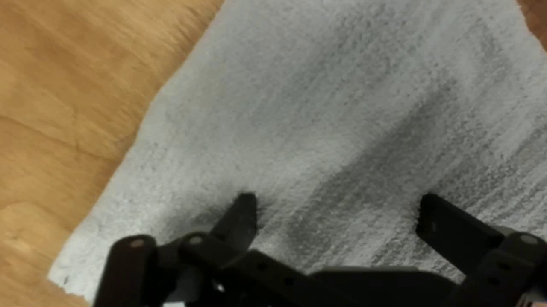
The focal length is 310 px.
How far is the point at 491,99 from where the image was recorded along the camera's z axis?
0.454 feet

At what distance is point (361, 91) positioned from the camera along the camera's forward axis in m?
0.137

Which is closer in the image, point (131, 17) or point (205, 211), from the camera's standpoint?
point (131, 17)

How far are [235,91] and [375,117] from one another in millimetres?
63

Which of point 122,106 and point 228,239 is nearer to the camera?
point 228,239

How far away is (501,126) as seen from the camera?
0.465 feet

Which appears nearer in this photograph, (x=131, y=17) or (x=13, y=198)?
(x=131, y=17)

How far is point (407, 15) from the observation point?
12.7 centimetres

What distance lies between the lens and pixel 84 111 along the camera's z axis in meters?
0.141

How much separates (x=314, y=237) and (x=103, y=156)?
108mm

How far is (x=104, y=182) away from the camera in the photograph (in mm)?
153

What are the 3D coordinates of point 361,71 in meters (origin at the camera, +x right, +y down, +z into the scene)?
(0.037, -0.036, 0.134)

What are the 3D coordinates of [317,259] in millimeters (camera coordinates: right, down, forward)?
(22, 54, 160)

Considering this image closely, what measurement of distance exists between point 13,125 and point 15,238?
62 mm

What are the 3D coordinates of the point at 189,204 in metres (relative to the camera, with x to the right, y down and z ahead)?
(-0.041, 0.024, 0.150)

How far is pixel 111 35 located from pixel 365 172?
4.95 inches

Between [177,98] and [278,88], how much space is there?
0.146 feet

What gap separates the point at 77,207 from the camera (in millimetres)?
156

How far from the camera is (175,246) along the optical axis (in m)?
0.103

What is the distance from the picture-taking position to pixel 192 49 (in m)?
0.132

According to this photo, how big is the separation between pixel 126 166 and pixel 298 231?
87mm
